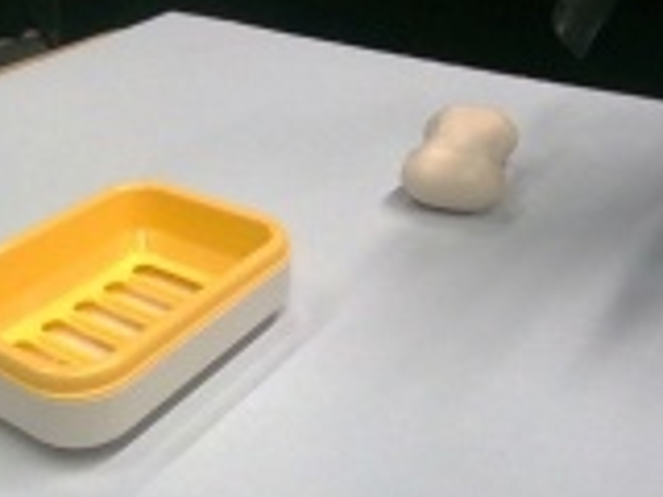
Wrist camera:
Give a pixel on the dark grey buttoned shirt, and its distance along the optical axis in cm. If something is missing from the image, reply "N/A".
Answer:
N/A
What's farther from the viewpoint: the spot at pixel (10,416) or the spot at pixel (354,296)?
Answer:
spot at pixel (354,296)
Give the depth of the yellow soap dish at (105,300) relative to the camera. Answer in cm. If something is missing from the image, reply "N/A".
Answer:
36.3
Between the spot at pixel (271,407) and the spot at pixel (470,242), which is nearer the lens?
Answer:
spot at pixel (271,407)
